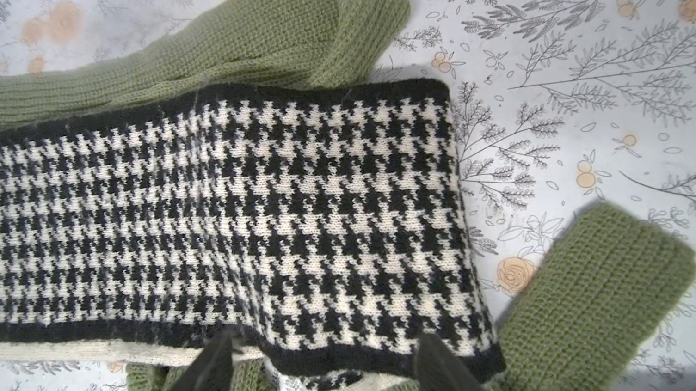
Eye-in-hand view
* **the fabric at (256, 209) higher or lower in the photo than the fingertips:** higher
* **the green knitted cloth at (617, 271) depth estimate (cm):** 23.1
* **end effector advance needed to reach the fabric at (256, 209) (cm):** 12.7
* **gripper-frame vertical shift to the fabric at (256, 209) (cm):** down 3.4
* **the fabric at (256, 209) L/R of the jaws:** left
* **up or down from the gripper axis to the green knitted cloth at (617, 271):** down
